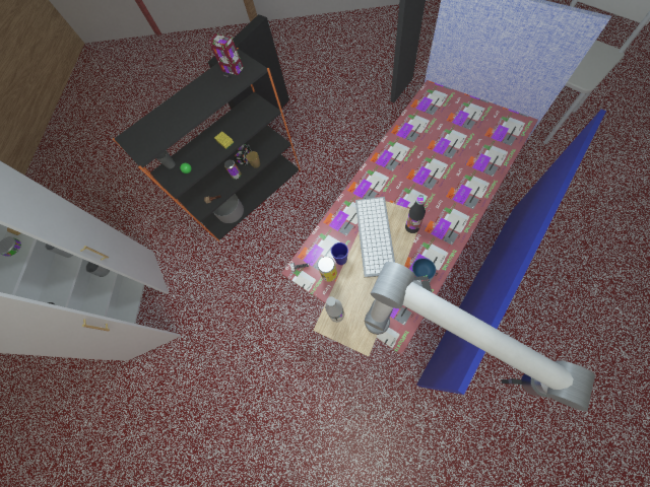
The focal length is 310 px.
Between point (x=442, y=307) and the keyboard at pixel (x=374, y=234), the object deeper in the scene is the keyboard at pixel (x=374, y=234).
Measured from the camera, the bottle at pixel (x=334, y=309) is 1.05 m away.
From the camera's viewpoint, the closer of point (x=377, y=297) and the can at pixel (x=327, y=268) is point (x=377, y=297).
By my estimate, point (x=478, y=11) is 1.25 m from the camera.
Point (x=512, y=428) and the bottle at pixel (x=334, y=309) sit about 1.29 m from each other.
